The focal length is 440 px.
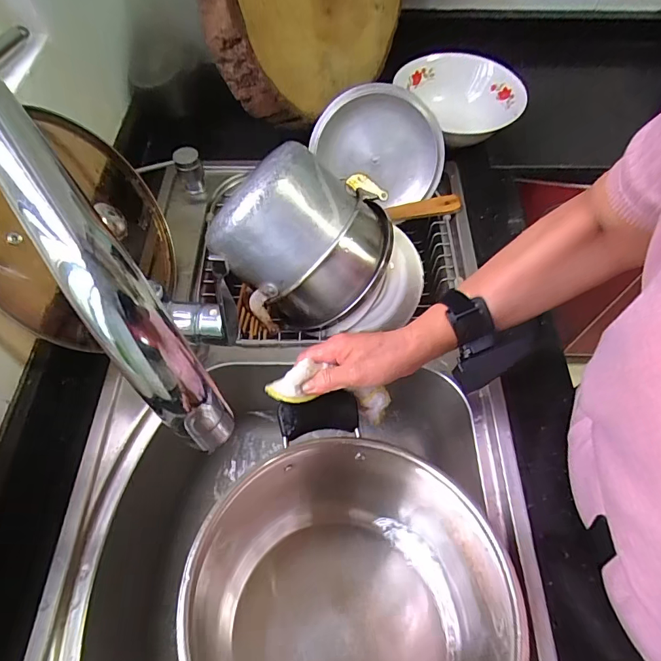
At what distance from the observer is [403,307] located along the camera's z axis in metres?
0.560

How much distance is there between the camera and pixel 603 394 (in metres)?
0.282

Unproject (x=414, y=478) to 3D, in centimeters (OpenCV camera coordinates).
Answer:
(8.3, 14.6, 42.8)

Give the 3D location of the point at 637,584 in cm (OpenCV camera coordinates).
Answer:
(20.7, 17.2, 29.4)

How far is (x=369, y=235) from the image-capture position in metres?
0.582

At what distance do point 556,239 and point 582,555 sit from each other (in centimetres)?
29.2

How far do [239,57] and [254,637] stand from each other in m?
0.615

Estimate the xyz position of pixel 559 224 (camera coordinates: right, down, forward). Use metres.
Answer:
(0.198, -0.091, 0.375)

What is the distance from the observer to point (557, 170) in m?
0.689

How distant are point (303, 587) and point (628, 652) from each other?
0.290 meters

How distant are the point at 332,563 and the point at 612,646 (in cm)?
25.5

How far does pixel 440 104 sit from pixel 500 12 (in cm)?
29.8

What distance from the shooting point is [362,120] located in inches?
23.39

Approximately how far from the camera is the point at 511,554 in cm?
41.1

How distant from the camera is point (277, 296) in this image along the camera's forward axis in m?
0.520

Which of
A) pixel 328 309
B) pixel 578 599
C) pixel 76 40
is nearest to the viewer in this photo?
pixel 578 599

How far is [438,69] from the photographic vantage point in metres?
0.682

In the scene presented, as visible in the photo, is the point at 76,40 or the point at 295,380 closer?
the point at 295,380

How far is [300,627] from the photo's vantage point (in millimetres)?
411

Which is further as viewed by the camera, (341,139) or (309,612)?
(341,139)

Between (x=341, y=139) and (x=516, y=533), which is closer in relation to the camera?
(x=516, y=533)

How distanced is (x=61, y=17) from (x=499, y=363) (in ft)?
2.538

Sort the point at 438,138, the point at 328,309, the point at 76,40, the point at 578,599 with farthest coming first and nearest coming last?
the point at 76,40
the point at 438,138
the point at 328,309
the point at 578,599
